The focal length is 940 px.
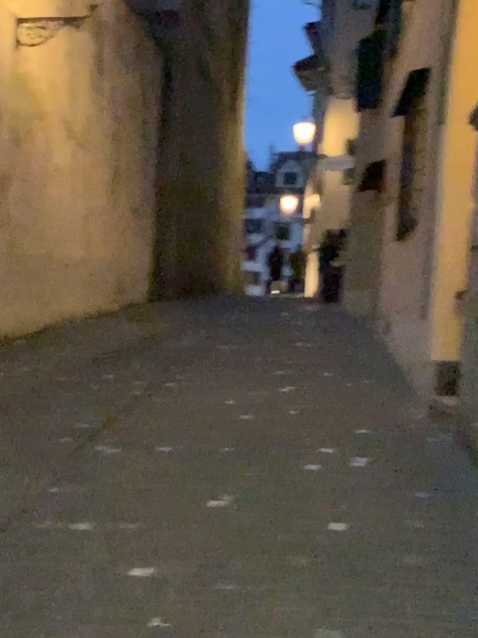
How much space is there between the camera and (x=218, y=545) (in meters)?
4.42

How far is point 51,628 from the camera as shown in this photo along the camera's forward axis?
11.3ft

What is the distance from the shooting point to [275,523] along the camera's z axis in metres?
4.77

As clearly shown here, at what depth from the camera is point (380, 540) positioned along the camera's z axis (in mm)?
4509

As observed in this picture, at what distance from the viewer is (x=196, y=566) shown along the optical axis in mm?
4126

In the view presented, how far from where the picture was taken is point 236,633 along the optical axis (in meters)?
3.43

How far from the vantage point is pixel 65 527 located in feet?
15.2
